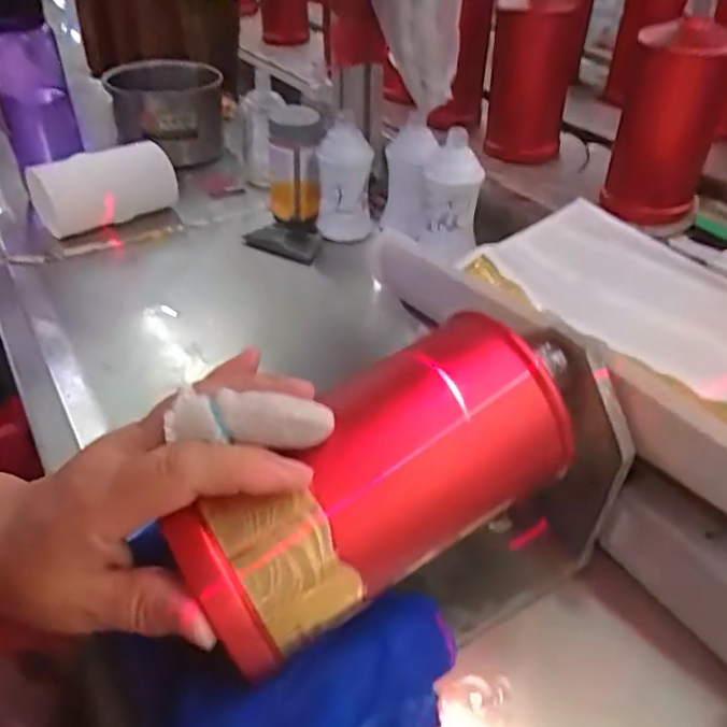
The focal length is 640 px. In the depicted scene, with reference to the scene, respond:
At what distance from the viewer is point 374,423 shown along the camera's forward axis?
0.849ft

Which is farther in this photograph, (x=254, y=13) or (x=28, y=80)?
(x=254, y=13)

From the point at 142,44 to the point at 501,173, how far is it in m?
0.616

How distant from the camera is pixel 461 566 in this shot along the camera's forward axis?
33.6 cm

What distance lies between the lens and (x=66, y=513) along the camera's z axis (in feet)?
0.739

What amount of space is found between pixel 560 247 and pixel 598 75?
25.47 inches

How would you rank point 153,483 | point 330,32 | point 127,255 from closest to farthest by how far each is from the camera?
1. point 153,483
2. point 127,255
3. point 330,32

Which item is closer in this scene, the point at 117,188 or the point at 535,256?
the point at 535,256

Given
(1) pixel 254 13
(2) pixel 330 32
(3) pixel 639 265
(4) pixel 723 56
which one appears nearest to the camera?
(3) pixel 639 265

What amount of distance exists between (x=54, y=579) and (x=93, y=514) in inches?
1.25

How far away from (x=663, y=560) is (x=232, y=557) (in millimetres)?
230

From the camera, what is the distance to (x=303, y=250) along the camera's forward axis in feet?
2.084

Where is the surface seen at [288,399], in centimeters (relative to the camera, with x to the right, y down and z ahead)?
(-2.8, 1.4, 24.2)

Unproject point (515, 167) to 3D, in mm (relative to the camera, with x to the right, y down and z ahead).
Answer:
(176, -226, 733)

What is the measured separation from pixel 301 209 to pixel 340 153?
8.5 cm

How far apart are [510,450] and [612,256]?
30.2cm

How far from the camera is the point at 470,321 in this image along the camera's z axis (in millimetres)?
287

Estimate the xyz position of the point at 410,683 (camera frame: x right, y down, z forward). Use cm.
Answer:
(2.0, 13.7, 27.2)

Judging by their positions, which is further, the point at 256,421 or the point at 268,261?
the point at 268,261

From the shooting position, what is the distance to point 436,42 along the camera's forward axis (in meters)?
0.530

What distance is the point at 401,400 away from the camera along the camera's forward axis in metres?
0.260

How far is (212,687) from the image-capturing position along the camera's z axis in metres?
0.248

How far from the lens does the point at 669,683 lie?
30.2 centimetres
